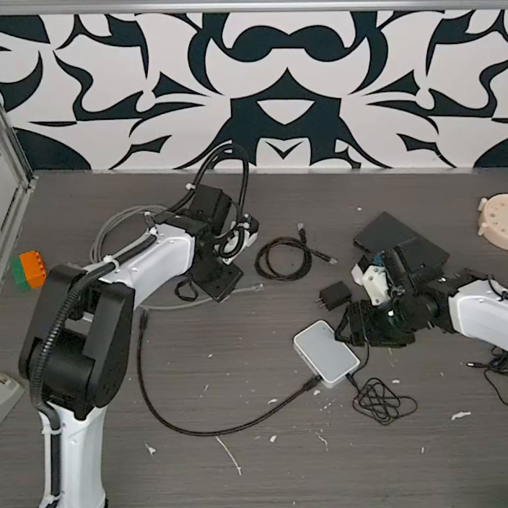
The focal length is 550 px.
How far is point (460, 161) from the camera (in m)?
1.290
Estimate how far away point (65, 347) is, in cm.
54.1
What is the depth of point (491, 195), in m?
1.151
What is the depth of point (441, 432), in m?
0.873
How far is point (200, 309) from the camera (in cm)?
102.3
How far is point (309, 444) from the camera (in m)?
0.863
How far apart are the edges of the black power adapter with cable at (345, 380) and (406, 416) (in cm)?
11.1
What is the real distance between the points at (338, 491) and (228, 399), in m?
0.222
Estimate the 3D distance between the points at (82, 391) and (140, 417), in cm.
38.5
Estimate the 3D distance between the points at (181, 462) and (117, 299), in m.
0.425
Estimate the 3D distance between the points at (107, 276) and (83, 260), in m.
0.528
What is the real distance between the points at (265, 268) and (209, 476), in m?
0.393
